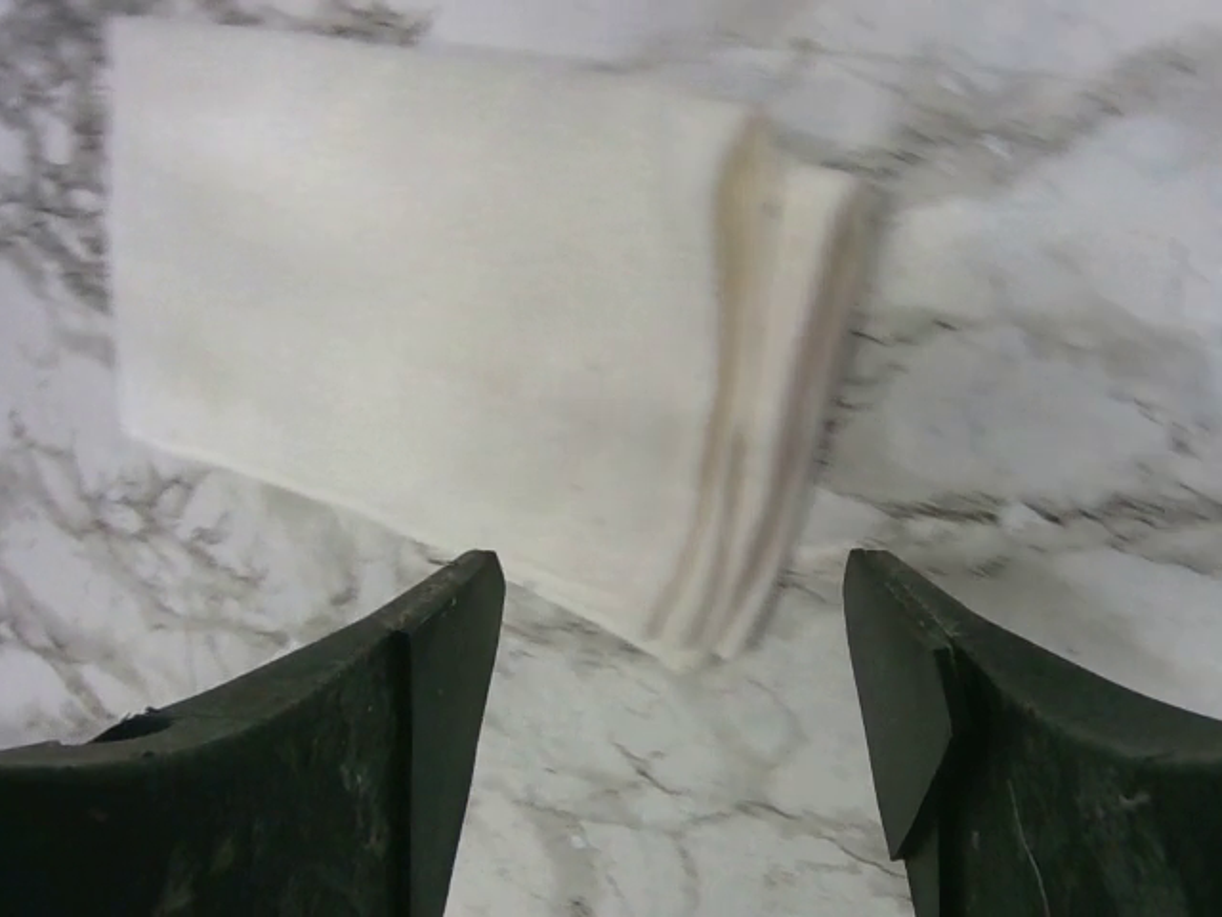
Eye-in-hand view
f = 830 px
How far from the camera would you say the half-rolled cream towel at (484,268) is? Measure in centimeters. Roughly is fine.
26 centimeters
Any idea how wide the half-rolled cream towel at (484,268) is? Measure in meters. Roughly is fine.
0.16 meters
